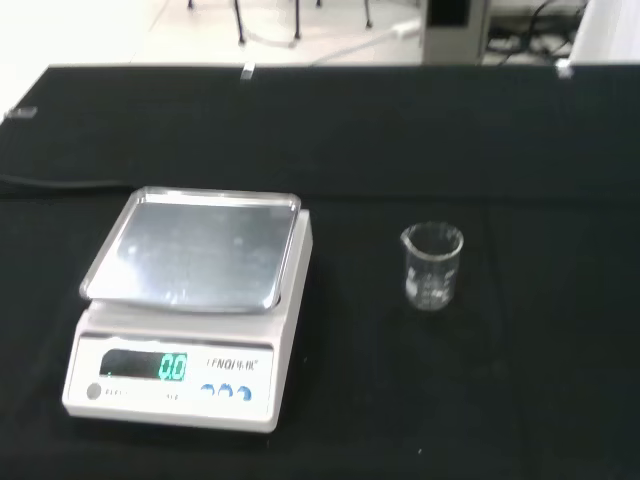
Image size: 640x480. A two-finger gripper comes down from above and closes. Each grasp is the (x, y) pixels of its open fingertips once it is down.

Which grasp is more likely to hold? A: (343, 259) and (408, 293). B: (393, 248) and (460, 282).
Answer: B

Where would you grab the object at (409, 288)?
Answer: [[390, 254], [470, 264]]

